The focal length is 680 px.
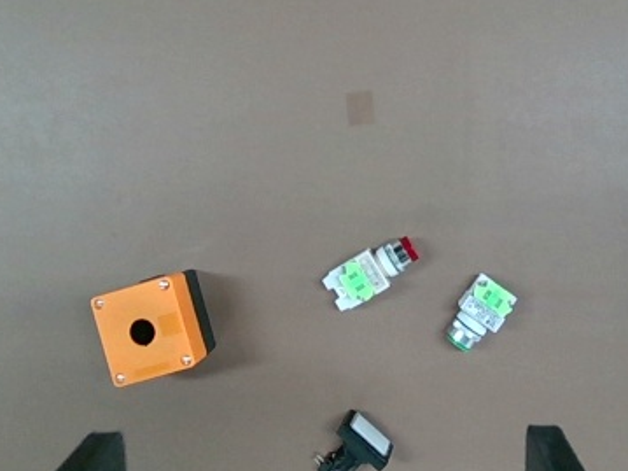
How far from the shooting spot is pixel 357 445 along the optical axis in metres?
0.59

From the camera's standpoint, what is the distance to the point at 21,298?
25.86 inches

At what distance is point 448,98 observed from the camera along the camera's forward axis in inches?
23.22

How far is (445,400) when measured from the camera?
2.002ft

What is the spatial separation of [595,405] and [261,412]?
0.30 m

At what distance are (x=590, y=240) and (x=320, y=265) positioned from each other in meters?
0.24

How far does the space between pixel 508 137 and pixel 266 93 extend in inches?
8.66

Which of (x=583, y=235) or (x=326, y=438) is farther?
(x=326, y=438)

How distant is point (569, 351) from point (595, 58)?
260 millimetres

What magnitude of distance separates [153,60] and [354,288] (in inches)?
10.87

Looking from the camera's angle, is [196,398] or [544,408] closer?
[544,408]

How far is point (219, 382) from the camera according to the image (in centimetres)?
63.7

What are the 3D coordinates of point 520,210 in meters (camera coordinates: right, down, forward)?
(0.184, -0.022, 0.589)

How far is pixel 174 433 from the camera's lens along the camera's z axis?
0.65 meters

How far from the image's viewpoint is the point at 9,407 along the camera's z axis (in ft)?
2.19

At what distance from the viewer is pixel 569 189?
58.1cm

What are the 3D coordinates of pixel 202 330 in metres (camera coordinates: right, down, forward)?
(-0.095, 0.081, 0.604)

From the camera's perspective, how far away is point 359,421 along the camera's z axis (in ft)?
1.98

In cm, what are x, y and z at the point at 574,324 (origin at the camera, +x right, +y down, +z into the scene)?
(23.2, 7.9, 58.9)

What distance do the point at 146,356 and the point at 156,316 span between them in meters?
0.03

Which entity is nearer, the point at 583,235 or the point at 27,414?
the point at 583,235
